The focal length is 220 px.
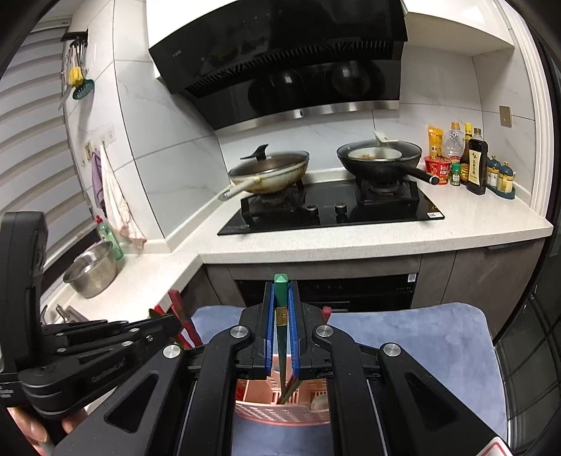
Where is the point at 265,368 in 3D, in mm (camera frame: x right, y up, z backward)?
(-6, -46, -66)

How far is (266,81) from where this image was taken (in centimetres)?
71.7

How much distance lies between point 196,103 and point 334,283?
0.943 m

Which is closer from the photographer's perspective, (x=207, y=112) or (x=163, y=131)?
(x=163, y=131)

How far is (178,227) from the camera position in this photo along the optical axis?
0.772 m

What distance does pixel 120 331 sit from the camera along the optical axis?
0.128 meters

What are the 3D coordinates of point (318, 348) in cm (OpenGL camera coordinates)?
(1.4, -4.2, -7.3)

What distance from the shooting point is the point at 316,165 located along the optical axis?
1027 millimetres

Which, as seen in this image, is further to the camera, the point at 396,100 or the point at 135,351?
the point at 396,100

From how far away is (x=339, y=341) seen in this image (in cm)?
7.1

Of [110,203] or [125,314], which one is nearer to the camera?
[125,314]

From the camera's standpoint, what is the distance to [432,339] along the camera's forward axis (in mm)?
301

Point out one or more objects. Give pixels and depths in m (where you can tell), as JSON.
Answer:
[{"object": "green chopstick", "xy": [280, 308], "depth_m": 0.119}, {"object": "steel bowl", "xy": [92, 268]}, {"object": "pink rack", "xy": [283, 414], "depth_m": 0.197}]

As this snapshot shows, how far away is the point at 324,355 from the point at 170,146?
88.8 centimetres

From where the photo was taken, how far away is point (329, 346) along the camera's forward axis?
0.071 metres

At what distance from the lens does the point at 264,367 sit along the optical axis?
0.213 feet

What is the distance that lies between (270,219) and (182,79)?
0.659m

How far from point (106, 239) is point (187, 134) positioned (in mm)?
589
